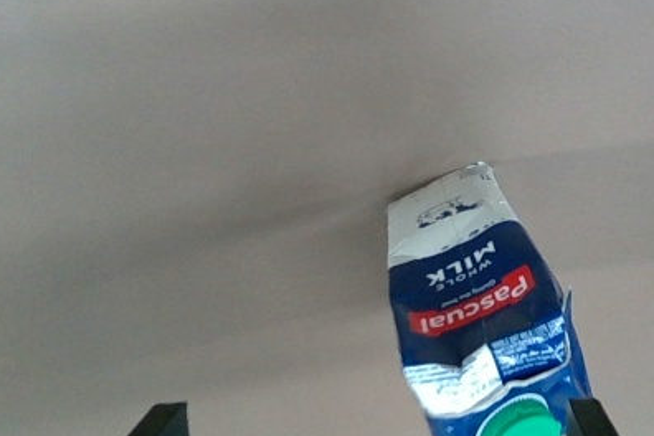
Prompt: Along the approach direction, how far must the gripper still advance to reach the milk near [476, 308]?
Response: about 10.5cm

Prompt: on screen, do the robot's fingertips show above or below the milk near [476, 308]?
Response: below

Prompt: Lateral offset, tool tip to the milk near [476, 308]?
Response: right 3.5cm

